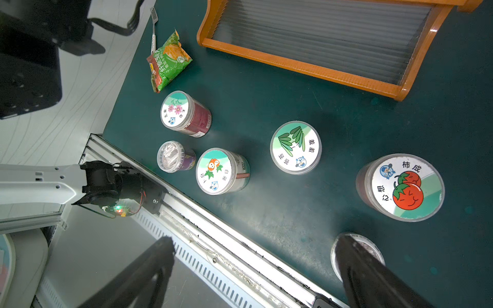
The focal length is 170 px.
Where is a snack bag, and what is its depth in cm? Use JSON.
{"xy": [168, 61], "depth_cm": 49.0}
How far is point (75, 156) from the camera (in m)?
0.611
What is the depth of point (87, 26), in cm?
16.6
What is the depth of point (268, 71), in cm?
42.4
